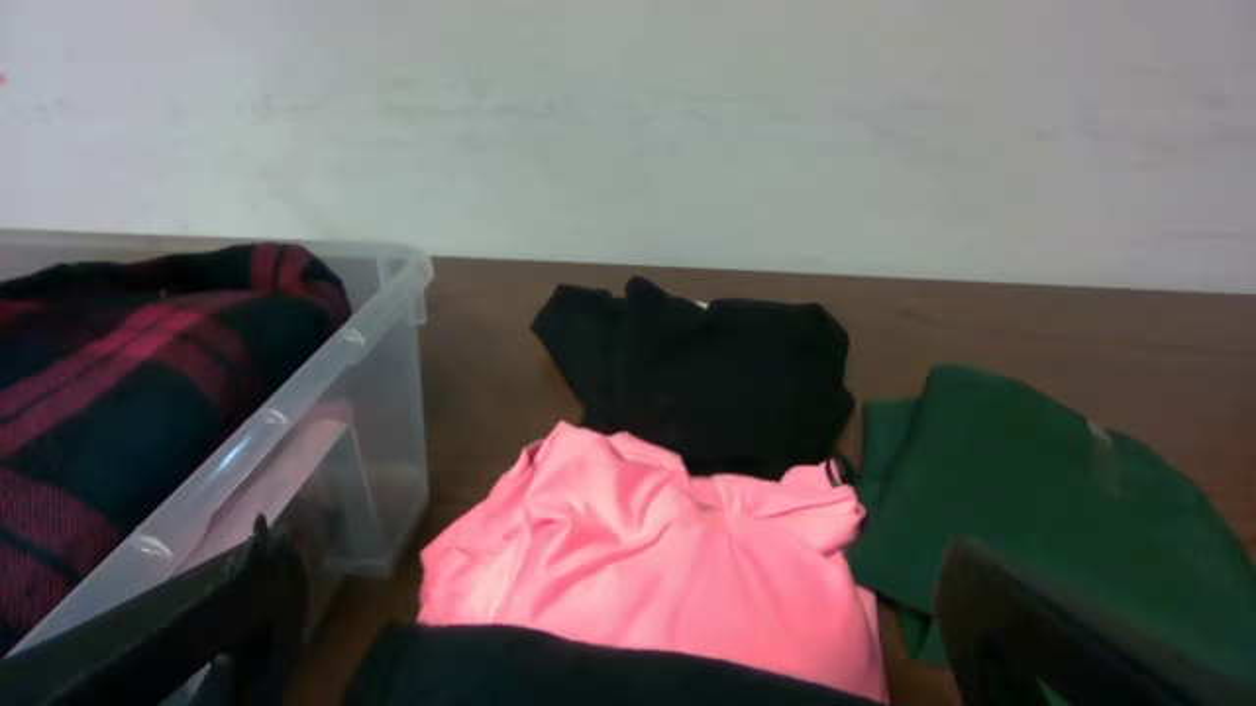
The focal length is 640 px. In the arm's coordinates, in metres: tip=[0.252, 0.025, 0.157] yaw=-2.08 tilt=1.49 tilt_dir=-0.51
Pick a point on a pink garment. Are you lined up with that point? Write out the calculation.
Pink garment: at (613, 552)
Where the gripper would land if it went straight down: below the image
Error right in the image ≈ -0.010 m
Error up in the image ≈ 0.129 m
Image right, in the arm's axes = (cos(yaw), sin(yaw)) = (cos(-2.08), sin(-2.08)) = (-0.487, -0.873)
Image up, in the arm's axes = (-sin(yaw), cos(yaw)) = (0.873, -0.487)
Move = error right * image right + error up * image up = -0.010 * (-0.487, -0.873) + 0.129 * (0.873, -0.487) = (0.117, -0.054) m
New position = tip + move = (0.252, 0.025) + (0.117, -0.054) = (0.369, -0.029) m
Length of the move = sqrt(0.117^2 + (-0.054)^2) = 0.129 m
Lined up (within 0.02 m)? 0.129 >= 0.02, so no
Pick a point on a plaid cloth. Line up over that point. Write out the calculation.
Plaid cloth: at (150, 346)
Where the gripper would land if it went straight down: below the image
Error right in the image ≈ -0.159 m
Error up in the image ≈ 0.119 m
Image right, in the arm's axes = (cos(yaw), sin(yaw)) = (cos(-2.08), sin(-2.08)) = (-0.487, -0.873)
Image up, in the arm's axes = (-sin(yaw), cos(yaw)) = (0.873, -0.487)
Move = error right * image right + error up * image up = -0.159 * (-0.487, -0.873) + 0.119 * (0.873, -0.487) = (0.181, 0.081) m
New position = tip + move = (0.252, 0.025) + (0.181, 0.081) = (0.433, 0.106) m
Length of the move = sqrt(0.181^2 + 0.081^2) = 0.198 m
Already lined up (within 0.02 m)? 0.198 >= 0.02, so no
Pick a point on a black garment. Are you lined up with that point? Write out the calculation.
Black garment: at (713, 379)
Where the gripper would land if it went straight down: below the image
Error right in the image ≈ 0.048 m
Error up in the image ≈ 0.264 m
Image right, in the arm's axes = (cos(yaw), sin(yaw)) = (cos(-2.08), sin(-2.08)) = (-0.487, -0.873)
Image up, in the arm's axes = (-sin(yaw), cos(yaw)) = (0.873, -0.487)
Move = error right * image right + error up * image up = 0.048 * (-0.487, -0.873) + 0.264 * (0.873, -0.487) = (0.207, -0.170) m
New position = tip + move = (0.252, 0.025) + (0.207, -0.170) = (0.459, -0.145) m
Length of the move = sqrt(0.207^2 + (-0.170)^2) = 0.268 m
Lined up (within 0.02 m)? 0.268 >= 0.02, so no
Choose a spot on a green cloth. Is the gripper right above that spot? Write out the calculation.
Green cloth: at (992, 467)
Where the gripper would land if it went straight down: below the image
Error right in the image ≈ 0.165 m
Error up in the image ≈ 0.164 m
Image right, in the arm's axes = (cos(yaw), sin(yaw)) = (cos(-2.08), sin(-2.08)) = (-0.487, -0.873)
Image up, in the arm's axes = (-sin(yaw), cos(yaw)) = (0.873, -0.487)
Move = error right * image right + error up * image up = 0.165 * (-0.487, -0.873) + 0.164 * (0.873, -0.487) = (0.063, -0.224) m
New position = tip + move = (0.252, 0.025) + (0.063, -0.224) = (0.315, -0.199) m
Length of the move = sqrt(0.063^2 + (-0.224)^2) = 0.233 m
Lined up (within 0.02 m)? 0.233 >= 0.02, so no
